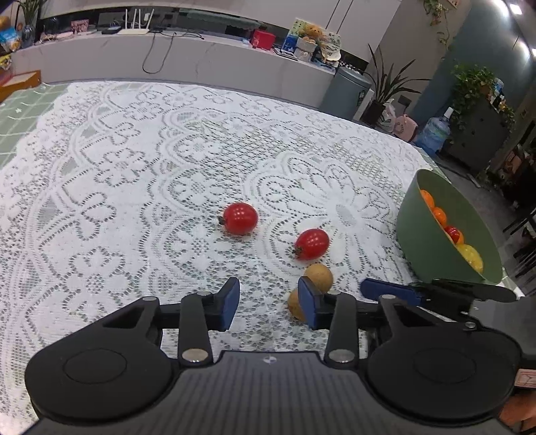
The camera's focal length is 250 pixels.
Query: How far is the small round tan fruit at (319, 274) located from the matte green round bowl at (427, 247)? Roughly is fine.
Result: 14 cm
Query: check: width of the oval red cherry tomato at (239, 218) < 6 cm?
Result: yes
